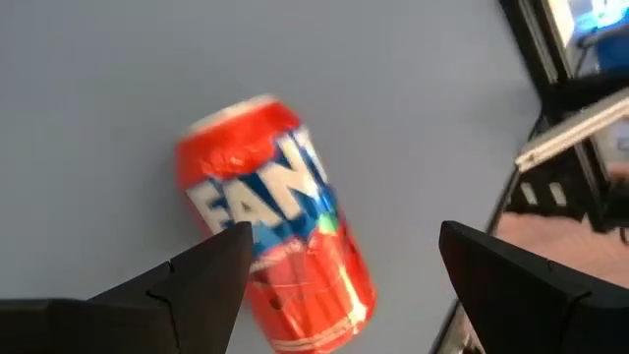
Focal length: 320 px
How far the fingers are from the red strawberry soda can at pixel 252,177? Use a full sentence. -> The straight-line distance between the gripper tips and the red strawberry soda can at pixel 252,177 is 53 millimeters.
